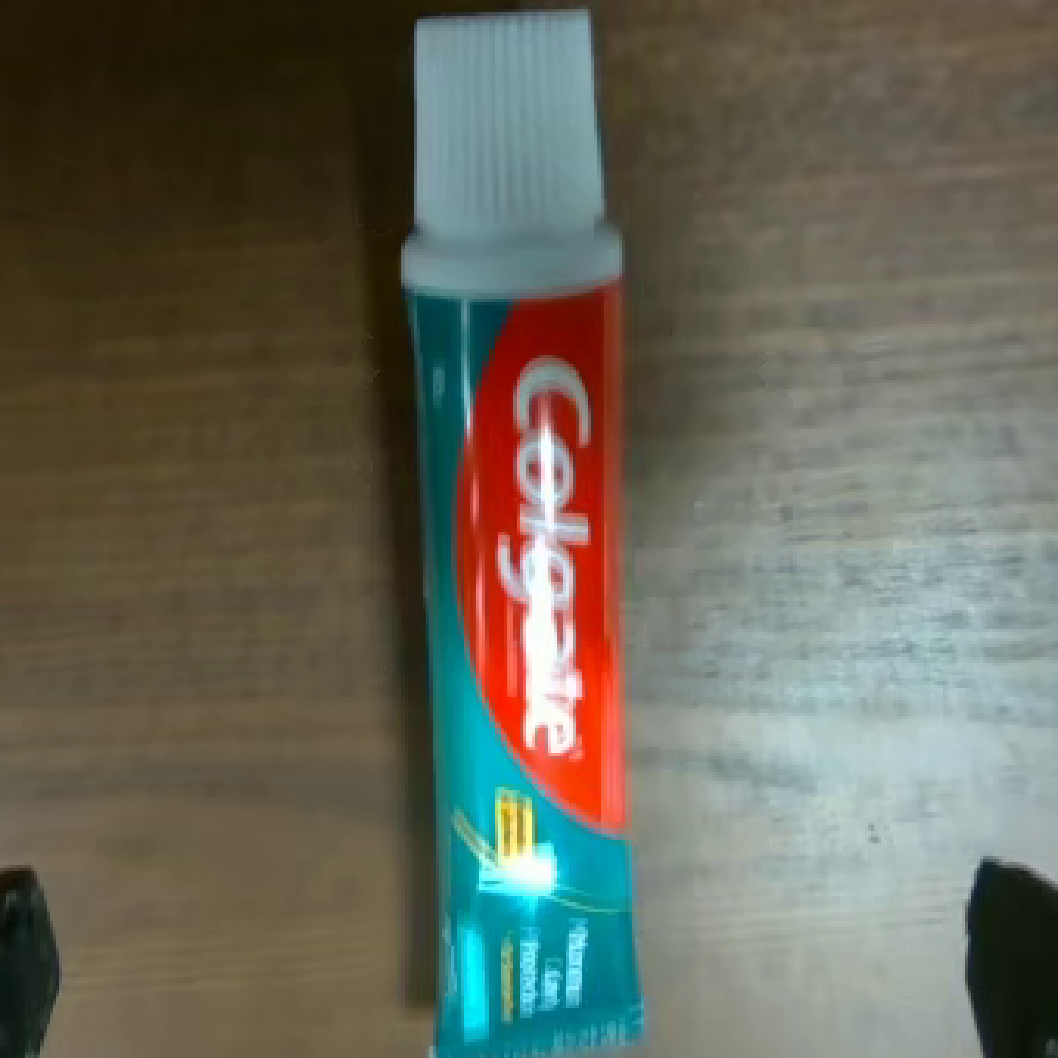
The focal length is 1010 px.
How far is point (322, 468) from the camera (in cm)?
12.2
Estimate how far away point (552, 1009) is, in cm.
14.7
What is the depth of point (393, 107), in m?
0.105
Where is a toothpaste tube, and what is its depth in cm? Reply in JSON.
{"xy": [511, 250], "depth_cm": 9.6}
